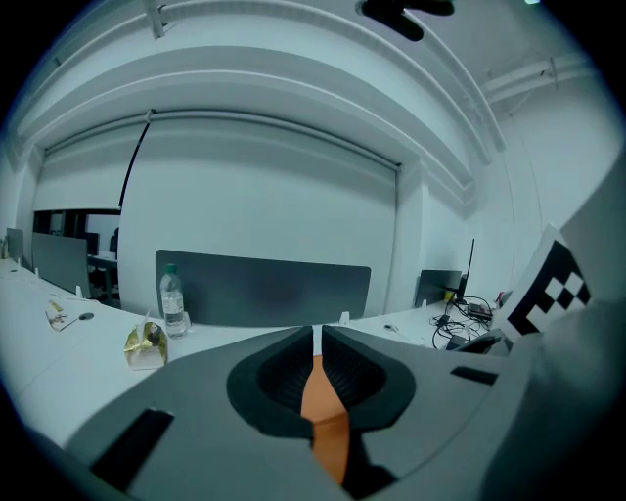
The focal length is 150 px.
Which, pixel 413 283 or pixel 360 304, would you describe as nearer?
pixel 360 304

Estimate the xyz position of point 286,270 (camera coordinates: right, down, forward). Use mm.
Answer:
(-101, 60, 504)

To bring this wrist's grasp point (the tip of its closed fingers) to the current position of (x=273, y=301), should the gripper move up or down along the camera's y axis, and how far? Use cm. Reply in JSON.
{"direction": "down", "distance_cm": 11.9}

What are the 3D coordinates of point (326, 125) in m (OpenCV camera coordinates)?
(0.065, -0.763, 0.724)

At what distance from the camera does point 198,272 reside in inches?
15.87

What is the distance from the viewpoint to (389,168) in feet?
3.196

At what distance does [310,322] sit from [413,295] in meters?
0.707

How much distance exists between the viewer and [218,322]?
1.442 ft

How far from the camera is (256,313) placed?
19.02 inches

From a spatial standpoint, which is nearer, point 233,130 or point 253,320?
point 253,320

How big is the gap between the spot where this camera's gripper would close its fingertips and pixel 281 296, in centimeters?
42.9

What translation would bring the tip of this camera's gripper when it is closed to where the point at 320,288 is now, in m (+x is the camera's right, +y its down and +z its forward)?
(0.011, 0.080, 0.444)

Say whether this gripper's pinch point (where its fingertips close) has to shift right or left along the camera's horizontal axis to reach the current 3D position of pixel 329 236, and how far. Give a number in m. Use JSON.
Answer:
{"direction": "right", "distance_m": 0.071}

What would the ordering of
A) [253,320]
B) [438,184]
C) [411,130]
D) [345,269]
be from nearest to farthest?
1. [253,320]
2. [345,269]
3. [411,130]
4. [438,184]

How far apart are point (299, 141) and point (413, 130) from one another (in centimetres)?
83.5

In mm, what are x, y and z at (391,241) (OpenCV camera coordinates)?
(558, -88, 1012)

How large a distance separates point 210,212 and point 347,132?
0.912 m

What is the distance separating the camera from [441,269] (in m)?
1.026

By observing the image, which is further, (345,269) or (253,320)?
(345,269)

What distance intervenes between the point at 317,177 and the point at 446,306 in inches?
48.51

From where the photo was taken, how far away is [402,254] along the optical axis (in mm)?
953

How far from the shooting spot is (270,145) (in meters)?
0.695

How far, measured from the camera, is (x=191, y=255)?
391 mm

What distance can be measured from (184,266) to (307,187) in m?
0.684

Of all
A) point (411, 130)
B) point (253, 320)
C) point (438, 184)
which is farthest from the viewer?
point (438, 184)

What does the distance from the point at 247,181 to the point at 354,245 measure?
706 millimetres

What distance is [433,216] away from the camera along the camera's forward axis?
928 mm
